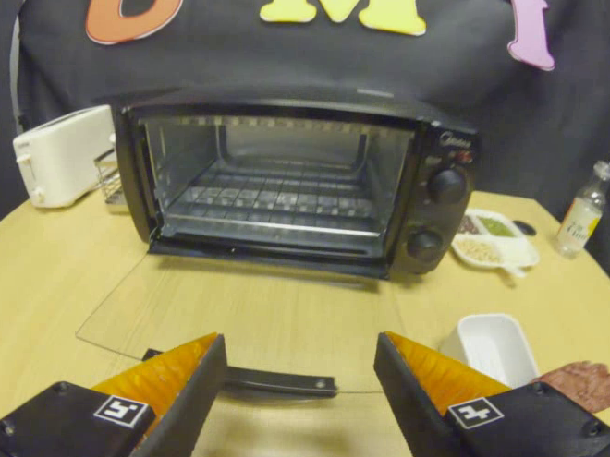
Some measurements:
[request] Tell me the distance from the camera to the oven @ (298, 182). Roughly is fine. Answer 'None' if you can't see it.
[reply] ~17 in.
[request] Depth of the spot at (76, 283) from the viewer? Roughly is fine.
[reply] ~11 in.
